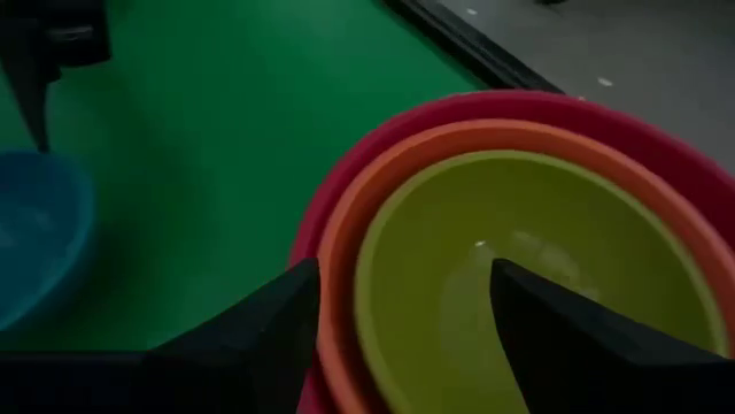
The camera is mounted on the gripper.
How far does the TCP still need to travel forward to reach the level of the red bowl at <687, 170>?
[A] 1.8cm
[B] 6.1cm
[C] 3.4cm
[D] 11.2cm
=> [D] 11.2cm
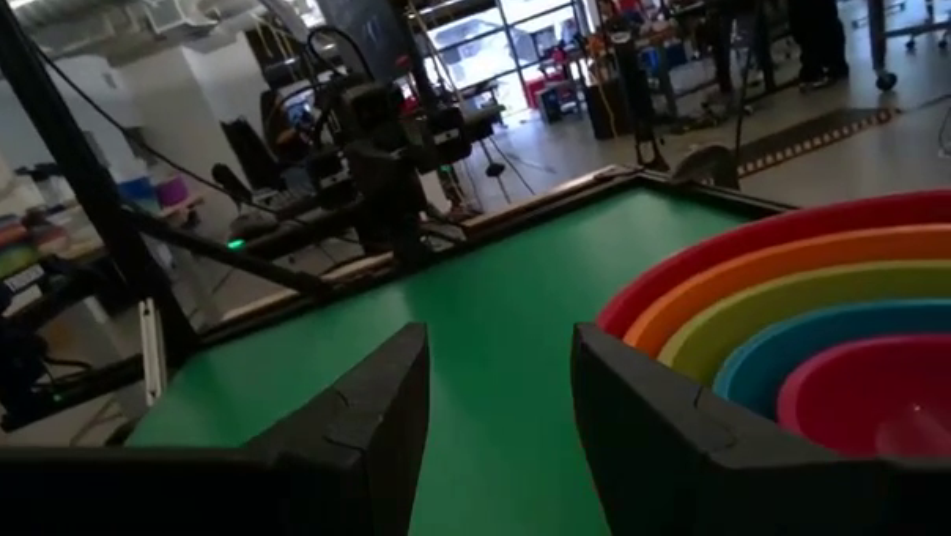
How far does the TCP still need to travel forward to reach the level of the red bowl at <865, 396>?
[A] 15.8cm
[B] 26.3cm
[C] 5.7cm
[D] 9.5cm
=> [D] 9.5cm
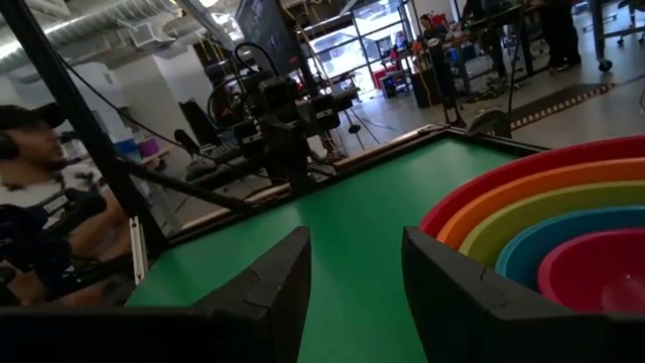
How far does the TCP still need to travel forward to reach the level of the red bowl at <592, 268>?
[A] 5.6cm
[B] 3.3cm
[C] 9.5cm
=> [C] 9.5cm
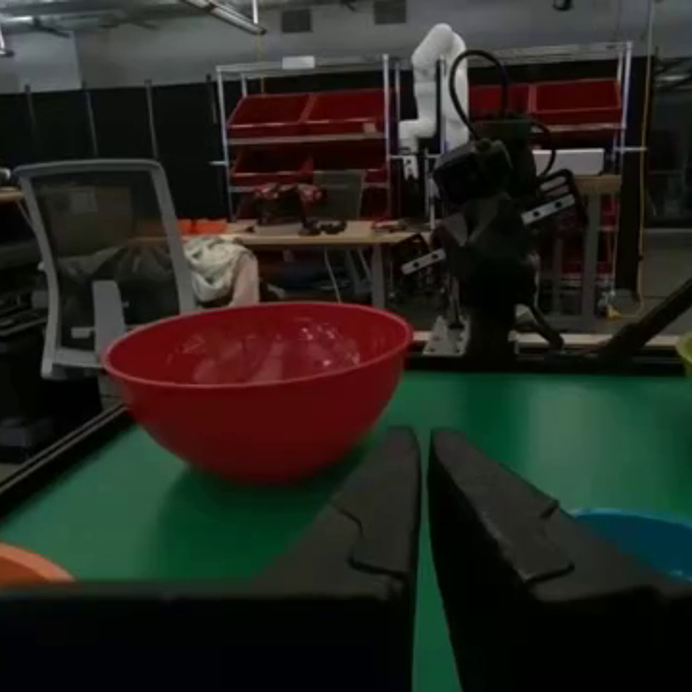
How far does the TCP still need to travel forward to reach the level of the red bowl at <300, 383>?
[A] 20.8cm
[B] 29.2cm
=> [B] 29.2cm
